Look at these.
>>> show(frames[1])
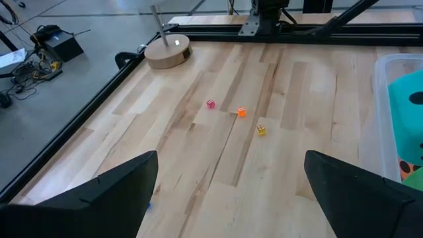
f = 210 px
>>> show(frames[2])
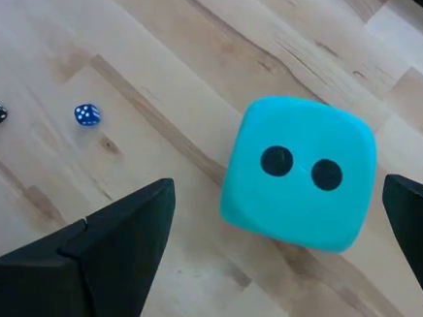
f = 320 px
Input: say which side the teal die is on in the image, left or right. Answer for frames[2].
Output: right
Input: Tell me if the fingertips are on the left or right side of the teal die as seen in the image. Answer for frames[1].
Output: left
